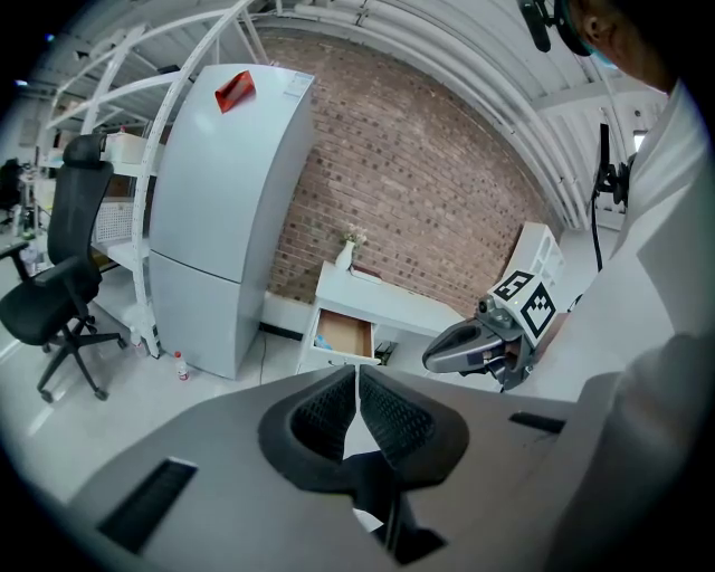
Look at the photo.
Is the drawer @ 342,333 at less than 160 centimeters from the camera? (yes/no)
Yes.
I want to know how far the spot at 418,216 is from the drawer @ 342,333.
Approximately 114.4 centimeters.
distance camera the spot at 227,161
Approximately 44.6 centimeters.
Depth estimate for the spot at 418,216, please.
Approximately 135.9 centimeters.
Would the spot at 384,307 be more than 60 centimeters from the camera in this shot? (yes/no)
Yes.
Measure how far the spot at 346,133 and the spot at 227,161 are from each other.
Approximately 98.4 centimeters.
Camera distance of the spot at 327,266?
Approximately 122.3 centimeters.
